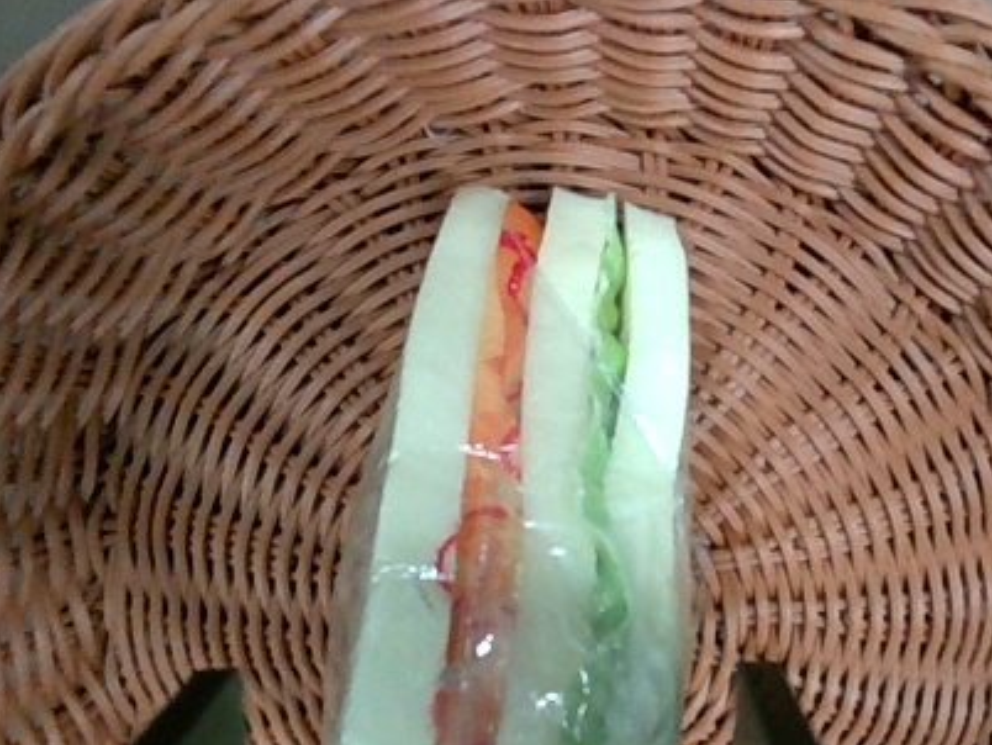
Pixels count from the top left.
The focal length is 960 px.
The basket at 961,400 is the target. Does the sandwich at 531,573 need to go farther from the camera or closer to it to reach it? Answer with one word.
Farther.
Is the basket at 961,400 located right or left of the gripper in the camera view?
Right.
To get the basket at 961,400 over to the sandwich at 531,573, would it have to go right or left in the image?
Left.
With respect to the picture, does the basket at 961,400 head down or up to reach the sandwich at 531,573?
Down.
